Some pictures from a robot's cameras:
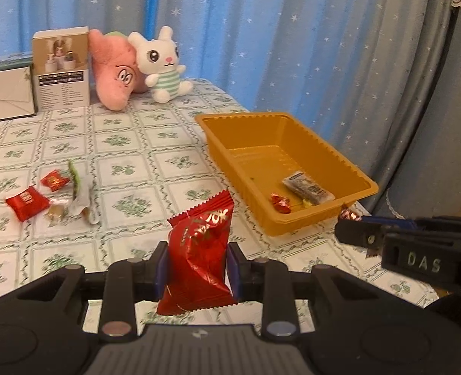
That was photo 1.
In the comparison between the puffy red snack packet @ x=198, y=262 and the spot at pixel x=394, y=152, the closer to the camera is the puffy red snack packet @ x=198, y=262.
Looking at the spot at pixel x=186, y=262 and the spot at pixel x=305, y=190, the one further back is the spot at pixel x=305, y=190.
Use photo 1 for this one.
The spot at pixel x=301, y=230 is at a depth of 15.4 in.
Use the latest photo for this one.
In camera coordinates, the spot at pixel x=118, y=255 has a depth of 11.9 in.
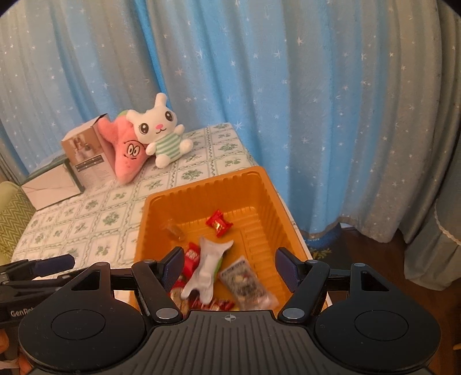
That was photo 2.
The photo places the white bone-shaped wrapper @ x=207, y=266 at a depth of 10.9 in.
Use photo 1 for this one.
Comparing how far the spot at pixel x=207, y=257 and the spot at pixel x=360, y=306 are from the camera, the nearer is the spot at pixel x=360, y=306.
